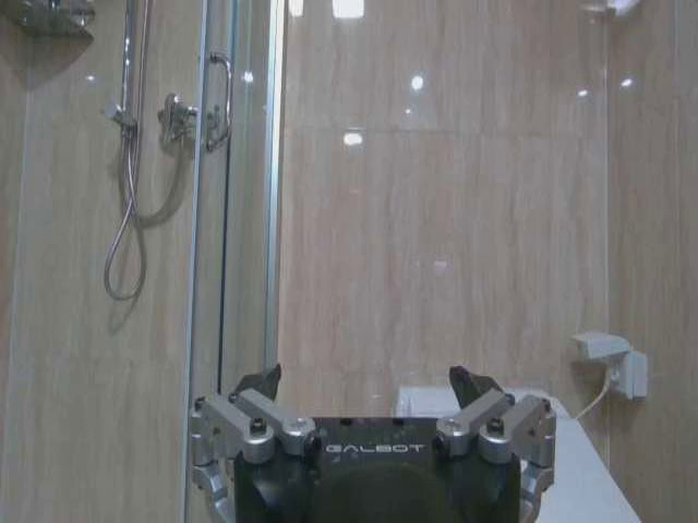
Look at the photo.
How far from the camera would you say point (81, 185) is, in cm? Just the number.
109.1

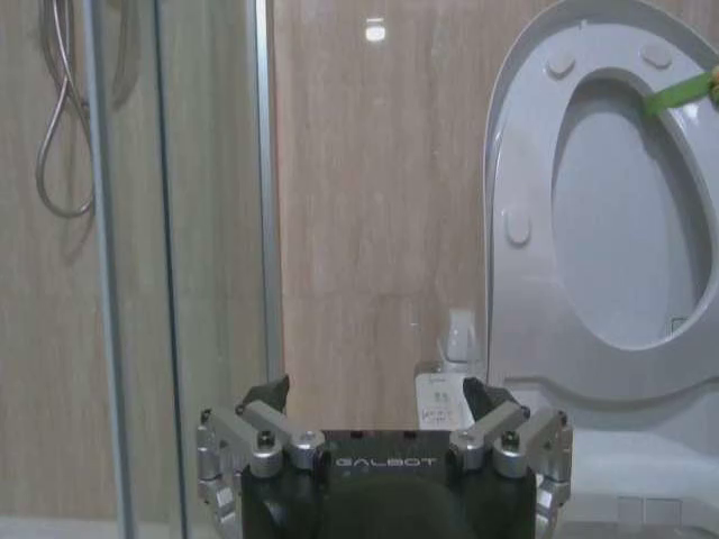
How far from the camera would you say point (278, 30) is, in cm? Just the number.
81.1

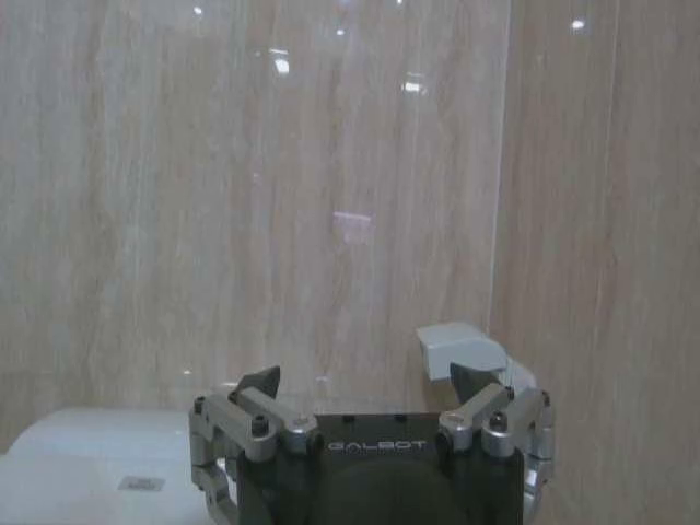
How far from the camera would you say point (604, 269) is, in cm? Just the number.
36.5

